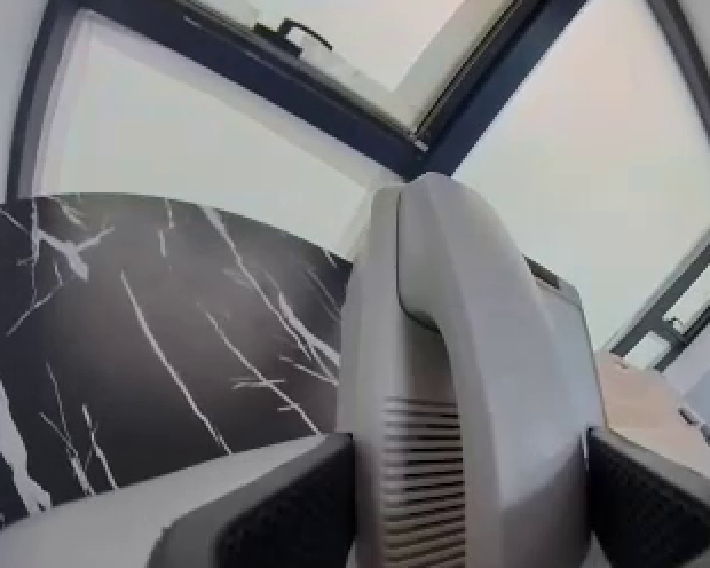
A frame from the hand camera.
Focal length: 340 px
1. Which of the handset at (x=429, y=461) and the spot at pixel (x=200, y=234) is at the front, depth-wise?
handset at (x=429, y=461)
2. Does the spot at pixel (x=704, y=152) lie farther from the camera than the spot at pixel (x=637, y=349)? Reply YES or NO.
NO.
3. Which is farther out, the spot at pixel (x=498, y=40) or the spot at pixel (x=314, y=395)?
spot at pixel (x=498, y=40)
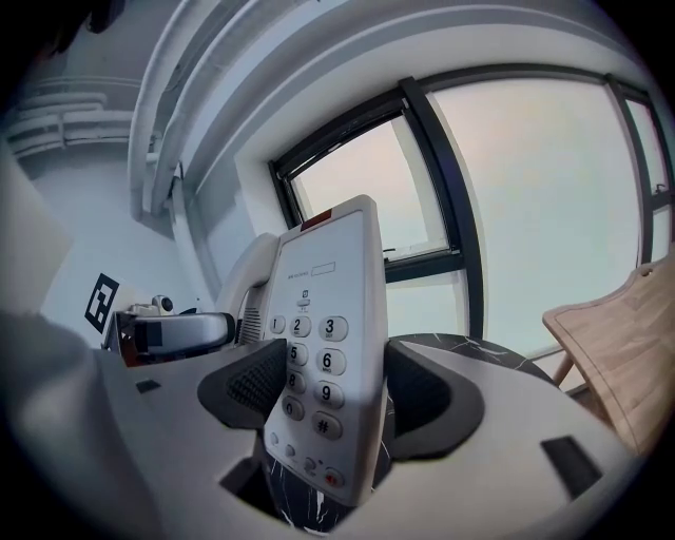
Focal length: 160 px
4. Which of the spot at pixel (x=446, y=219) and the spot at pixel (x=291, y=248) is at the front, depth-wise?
spot at pixel (x=291, y=248)
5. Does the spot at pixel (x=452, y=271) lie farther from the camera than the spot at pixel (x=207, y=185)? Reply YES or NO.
NO.
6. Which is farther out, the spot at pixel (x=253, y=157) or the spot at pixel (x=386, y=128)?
spot at pixel (x=253, y=157)
